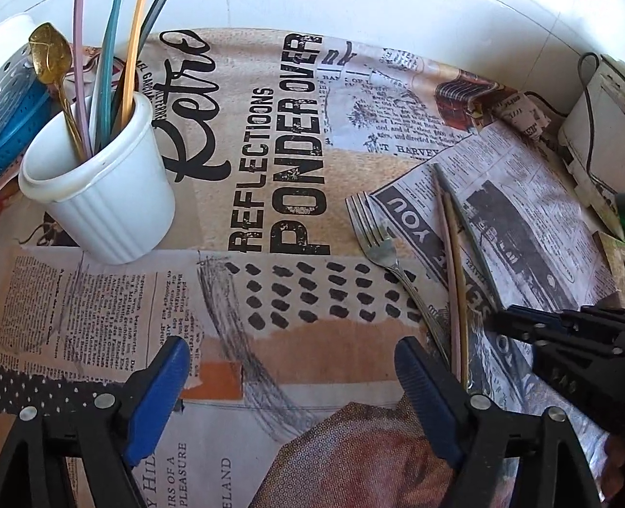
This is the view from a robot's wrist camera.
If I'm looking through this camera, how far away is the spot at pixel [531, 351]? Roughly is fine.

It's about 19 cm away.

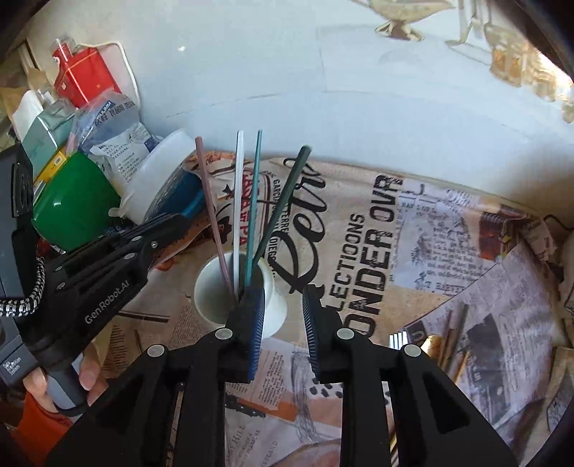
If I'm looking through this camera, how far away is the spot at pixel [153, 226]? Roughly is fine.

It's about 14 cm away.

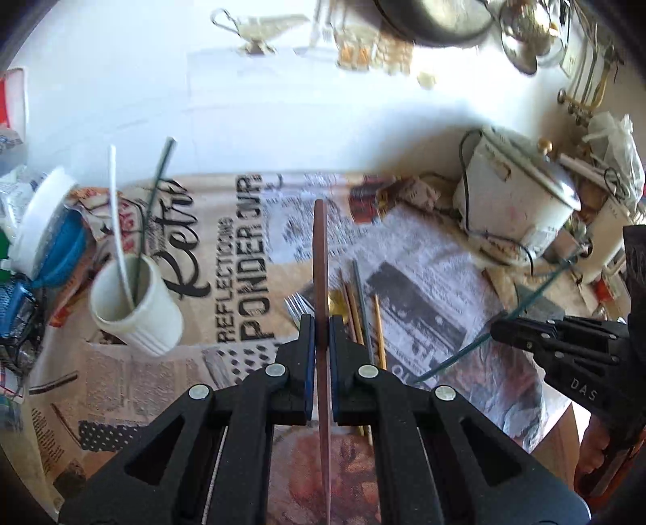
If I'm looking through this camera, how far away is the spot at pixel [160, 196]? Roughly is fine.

It's about 35 cm away.

